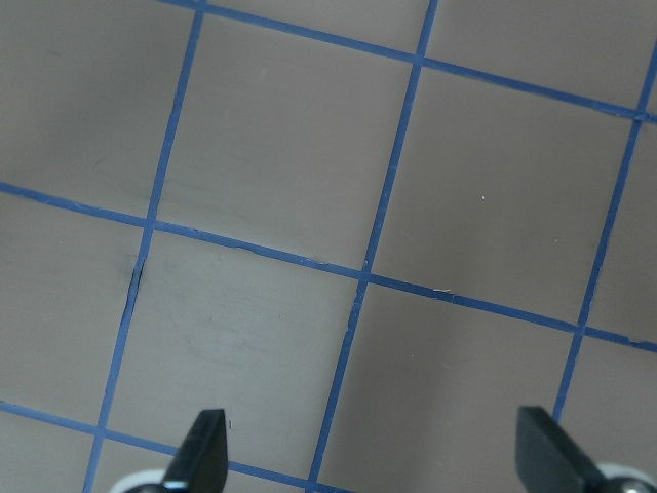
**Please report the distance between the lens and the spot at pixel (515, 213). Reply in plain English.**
I'd say 51.2 cm.

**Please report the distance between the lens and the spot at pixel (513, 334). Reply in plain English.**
I'd say 51.6 cm.

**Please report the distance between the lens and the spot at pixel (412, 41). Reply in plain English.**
I'd say 50.7 cm.

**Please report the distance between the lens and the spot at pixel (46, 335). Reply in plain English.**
I'd say 52.1 cm.

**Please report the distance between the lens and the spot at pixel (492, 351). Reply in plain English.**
I'd say 51.6 cm.

